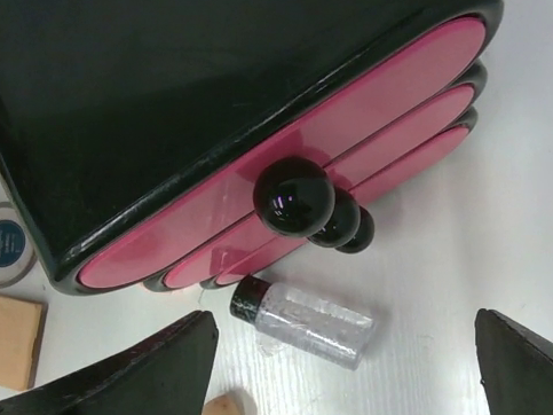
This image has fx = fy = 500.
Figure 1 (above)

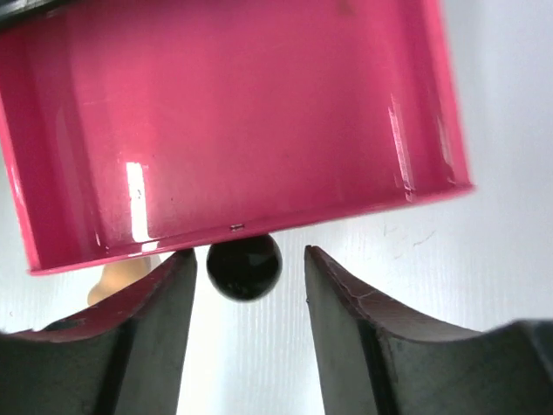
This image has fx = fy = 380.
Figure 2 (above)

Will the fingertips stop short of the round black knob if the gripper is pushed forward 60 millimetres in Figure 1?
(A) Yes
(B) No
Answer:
(A) Yes
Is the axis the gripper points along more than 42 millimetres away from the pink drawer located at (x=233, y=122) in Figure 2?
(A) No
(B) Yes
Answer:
(A) No
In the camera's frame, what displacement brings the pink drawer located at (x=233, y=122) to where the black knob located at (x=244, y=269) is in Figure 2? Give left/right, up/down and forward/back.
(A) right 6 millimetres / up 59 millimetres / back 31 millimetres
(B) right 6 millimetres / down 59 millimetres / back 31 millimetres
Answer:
(B) right 6 millimetres / down 59 millimetres / back 31 millimetres
